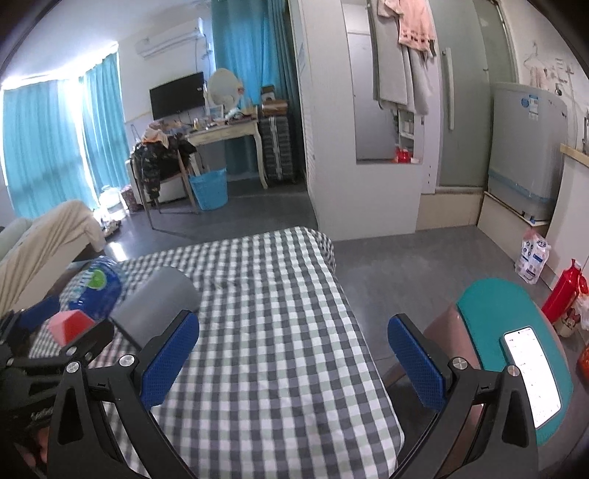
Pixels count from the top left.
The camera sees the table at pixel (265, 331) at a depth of 23 cm.
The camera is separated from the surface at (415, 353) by 7 cm.
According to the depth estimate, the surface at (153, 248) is 148 cm from the camera.
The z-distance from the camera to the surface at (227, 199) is 210 cm.
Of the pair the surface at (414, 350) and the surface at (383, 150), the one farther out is the surface at (383, 150).
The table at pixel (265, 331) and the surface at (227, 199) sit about 204 cm from each other.
